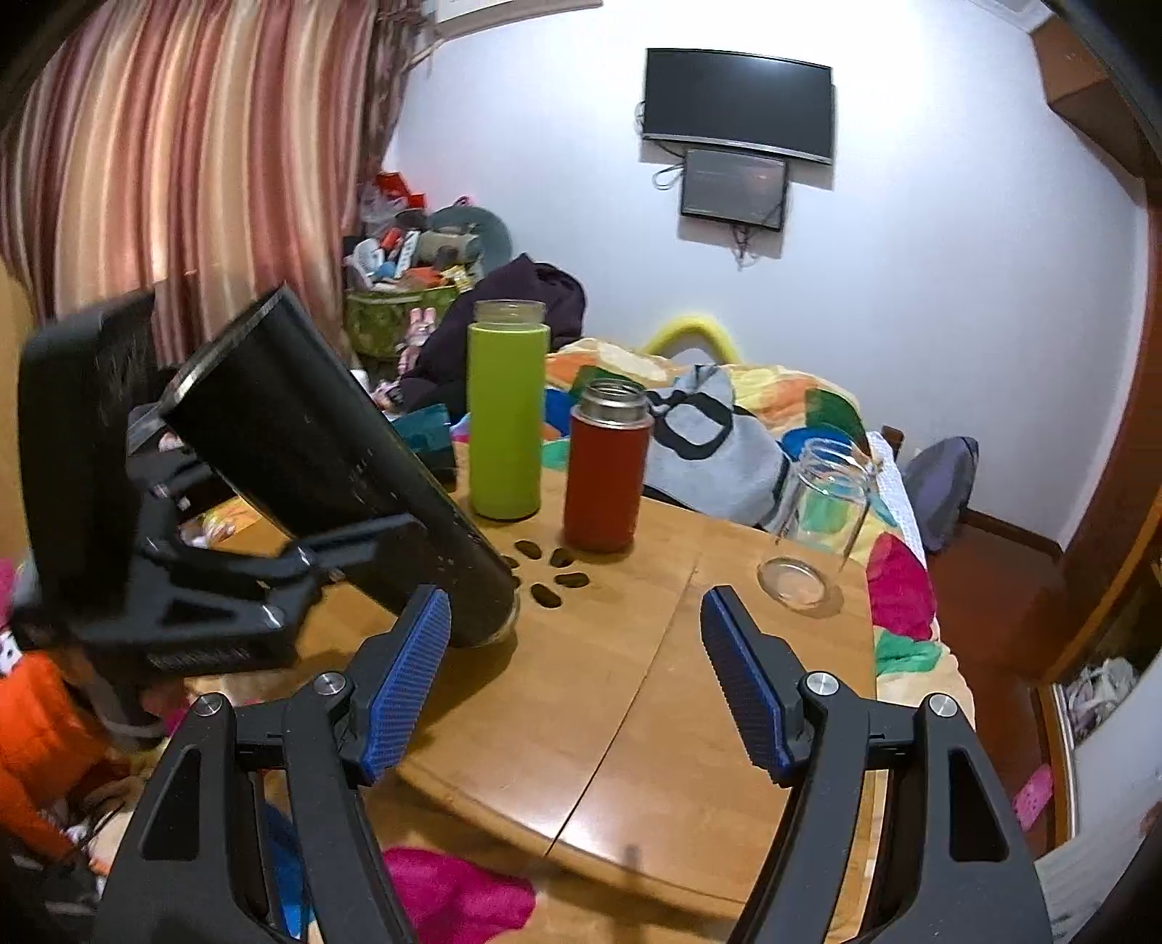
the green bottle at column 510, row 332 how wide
5.9 cm

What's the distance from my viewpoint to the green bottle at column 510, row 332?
31.3 cm

